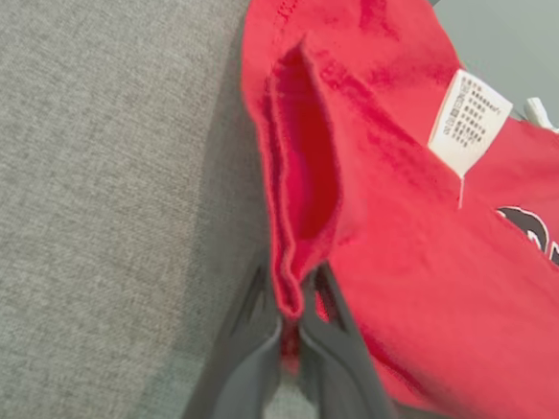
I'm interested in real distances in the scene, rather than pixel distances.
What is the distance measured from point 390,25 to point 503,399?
0.171 m

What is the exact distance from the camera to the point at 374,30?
227 mm

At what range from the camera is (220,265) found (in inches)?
5.50

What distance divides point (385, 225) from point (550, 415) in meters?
0.093

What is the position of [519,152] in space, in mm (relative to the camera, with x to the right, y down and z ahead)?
(144, -34, 280)

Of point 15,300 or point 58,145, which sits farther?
point 58,145

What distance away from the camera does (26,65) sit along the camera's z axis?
5.31 inches

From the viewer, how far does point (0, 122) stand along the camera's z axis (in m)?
0.123

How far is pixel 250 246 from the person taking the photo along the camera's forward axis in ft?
0.488

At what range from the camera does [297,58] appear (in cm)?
17.6

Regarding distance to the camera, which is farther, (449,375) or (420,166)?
(420,166)

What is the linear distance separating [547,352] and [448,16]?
0.544m

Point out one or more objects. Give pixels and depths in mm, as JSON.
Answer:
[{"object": "garment", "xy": [505, 290], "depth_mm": 183}]

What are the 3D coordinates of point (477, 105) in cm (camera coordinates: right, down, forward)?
(10.9, -5.7, 25.9)

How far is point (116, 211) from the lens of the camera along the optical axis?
0.130 m

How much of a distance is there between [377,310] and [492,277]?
65 mm

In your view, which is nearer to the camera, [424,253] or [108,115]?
[108,115]

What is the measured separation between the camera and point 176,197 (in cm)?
14.2
